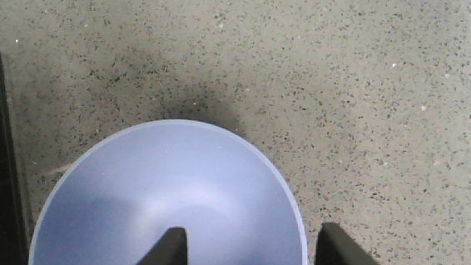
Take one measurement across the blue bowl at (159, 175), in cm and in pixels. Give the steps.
Physical span ≈ 15.0 cm
Opposite edges: (40, 216), (306, 253)
Span in pixels = √((306 − 40)² + (253 − 216)²) = 269 px
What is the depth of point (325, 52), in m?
0.315
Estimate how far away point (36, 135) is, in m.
0.323
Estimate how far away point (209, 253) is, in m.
0.279
